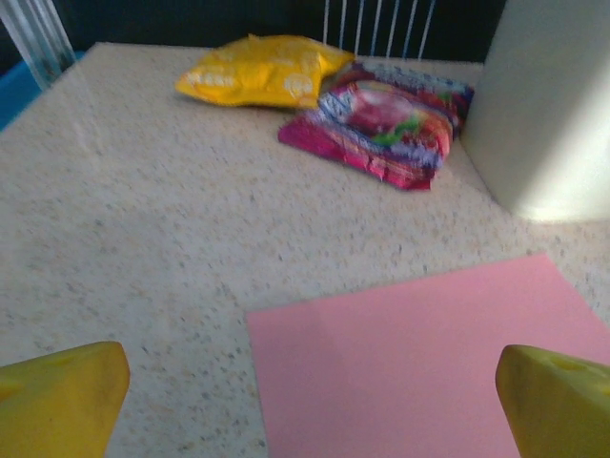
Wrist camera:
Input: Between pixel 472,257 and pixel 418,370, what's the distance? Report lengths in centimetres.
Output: 8.8
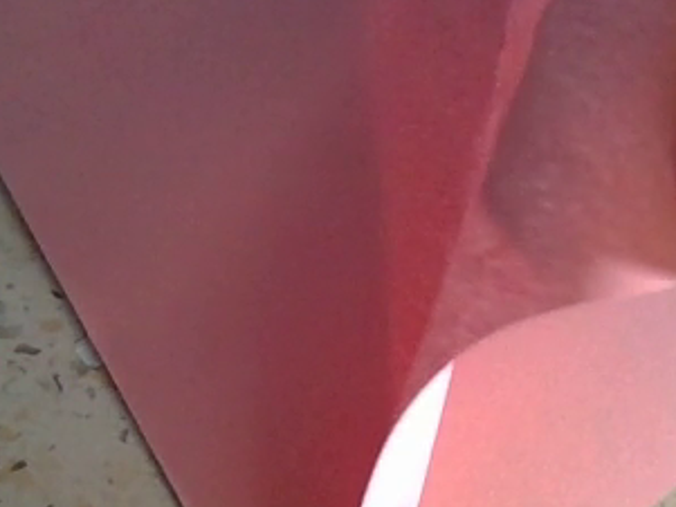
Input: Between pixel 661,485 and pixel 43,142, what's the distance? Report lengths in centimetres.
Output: 9.1
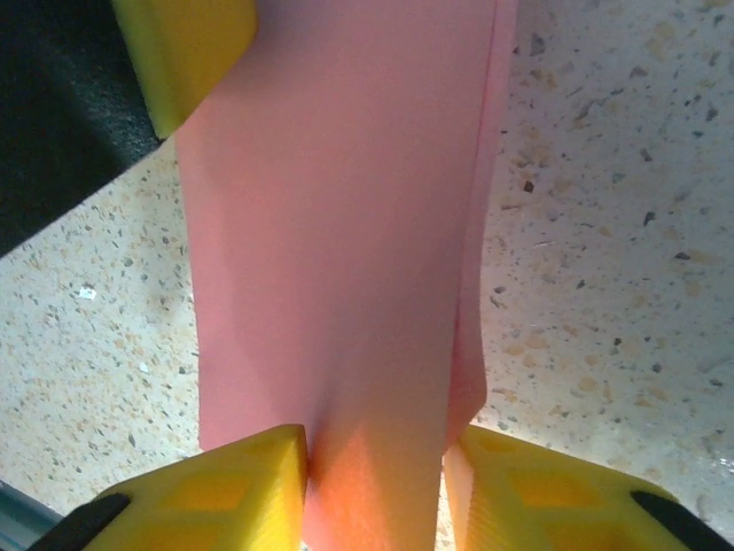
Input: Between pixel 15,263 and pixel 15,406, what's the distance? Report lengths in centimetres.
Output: 7.6
